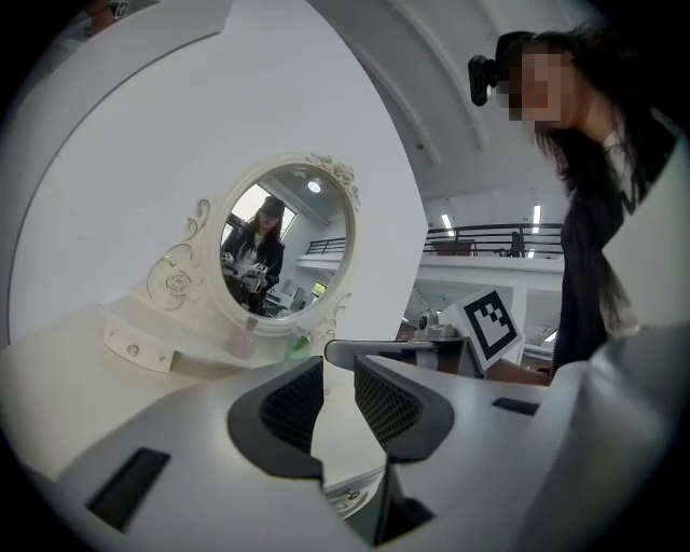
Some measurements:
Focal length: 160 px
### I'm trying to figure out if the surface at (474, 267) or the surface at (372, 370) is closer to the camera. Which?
It's the surface at (372, 370).

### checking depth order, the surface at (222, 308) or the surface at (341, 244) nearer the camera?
The surface at (222, 308) is closer to the camera.

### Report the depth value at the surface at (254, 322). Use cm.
39.3 centimetres or so.

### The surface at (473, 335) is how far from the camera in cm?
11.1 centimetres from the camera.

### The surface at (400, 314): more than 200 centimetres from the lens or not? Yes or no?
No

